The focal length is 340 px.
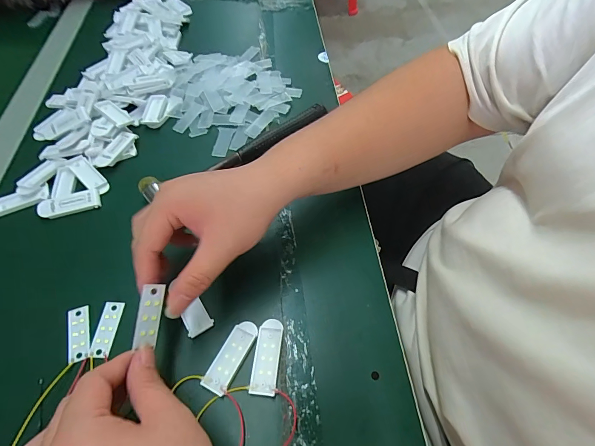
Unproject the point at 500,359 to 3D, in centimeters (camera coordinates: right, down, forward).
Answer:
(11.8, 7.9, 19.6)

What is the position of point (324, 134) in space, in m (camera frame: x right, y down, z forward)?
(0.023, -0.073, 0.277)

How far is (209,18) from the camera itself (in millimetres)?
577

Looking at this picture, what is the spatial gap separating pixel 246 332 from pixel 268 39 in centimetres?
45.5

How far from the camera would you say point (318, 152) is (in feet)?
0.87

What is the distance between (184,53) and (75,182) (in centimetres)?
25.7

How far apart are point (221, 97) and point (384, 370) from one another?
1.203 ft

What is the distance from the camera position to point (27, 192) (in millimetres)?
354

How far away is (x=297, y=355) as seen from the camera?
0.27 metres

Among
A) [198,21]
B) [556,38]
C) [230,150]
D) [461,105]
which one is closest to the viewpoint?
[556,38]

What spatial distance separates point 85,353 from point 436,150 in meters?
0.37

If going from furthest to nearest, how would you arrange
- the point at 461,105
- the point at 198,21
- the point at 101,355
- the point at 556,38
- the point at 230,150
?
the point at 198,21
the point at 230,150
the point at 461,105
the point at 101,355
the point at 556,38

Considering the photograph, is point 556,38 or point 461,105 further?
point 461,105

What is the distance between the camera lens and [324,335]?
11.11 inches

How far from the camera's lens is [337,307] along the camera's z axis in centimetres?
29.6

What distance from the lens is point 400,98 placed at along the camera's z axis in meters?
0.30

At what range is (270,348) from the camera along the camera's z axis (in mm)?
272

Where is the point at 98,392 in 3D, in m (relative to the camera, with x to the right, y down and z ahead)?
(-0.109, 0.093, 0.184)

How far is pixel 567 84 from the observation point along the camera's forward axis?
24.0cm

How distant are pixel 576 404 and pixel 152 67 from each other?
52.5 cm

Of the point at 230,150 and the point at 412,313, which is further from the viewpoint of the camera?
the point at 230,150

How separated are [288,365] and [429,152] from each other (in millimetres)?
244

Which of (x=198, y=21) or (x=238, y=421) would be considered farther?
(x=198, y=21)
